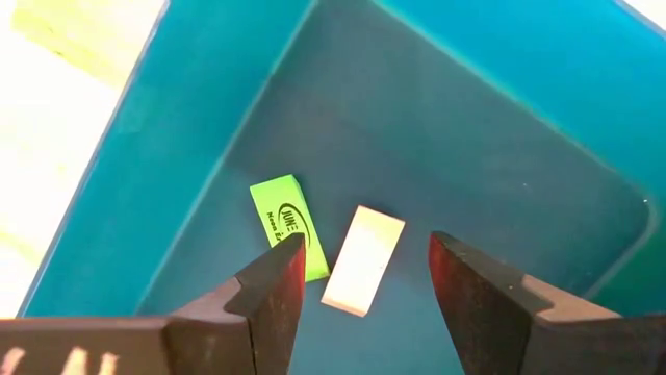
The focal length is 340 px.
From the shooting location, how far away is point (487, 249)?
148mm

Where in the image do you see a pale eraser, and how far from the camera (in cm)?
(363, 261), 14.7 cm

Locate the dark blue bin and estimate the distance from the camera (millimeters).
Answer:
[500,156], 140 millimeters

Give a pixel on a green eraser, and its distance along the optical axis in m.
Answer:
(283,221), 0.144 m

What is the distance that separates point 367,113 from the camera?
14.0 centimetres

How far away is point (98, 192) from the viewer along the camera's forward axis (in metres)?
0.09

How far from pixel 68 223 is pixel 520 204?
0.522 ft

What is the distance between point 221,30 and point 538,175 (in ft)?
0.43

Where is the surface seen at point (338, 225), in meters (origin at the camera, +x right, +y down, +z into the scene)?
(0.000, 0.016, 0.151)

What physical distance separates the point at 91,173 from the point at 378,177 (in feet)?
0.33

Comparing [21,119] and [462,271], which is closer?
[462,271]

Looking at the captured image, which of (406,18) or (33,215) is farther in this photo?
(33,215)

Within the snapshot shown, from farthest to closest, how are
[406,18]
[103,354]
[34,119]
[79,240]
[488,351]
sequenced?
[34,119], [406,18], [79,240], [488,351], [103,354]

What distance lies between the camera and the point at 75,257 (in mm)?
100

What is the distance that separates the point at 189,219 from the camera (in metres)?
0.16

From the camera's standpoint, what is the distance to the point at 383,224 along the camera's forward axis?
5.64 inches

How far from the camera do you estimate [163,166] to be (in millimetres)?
114

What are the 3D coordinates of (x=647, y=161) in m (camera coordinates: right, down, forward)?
(0.118, -0.010, 0.128)

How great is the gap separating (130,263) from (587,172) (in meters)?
0.19

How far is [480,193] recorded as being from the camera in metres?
0.14
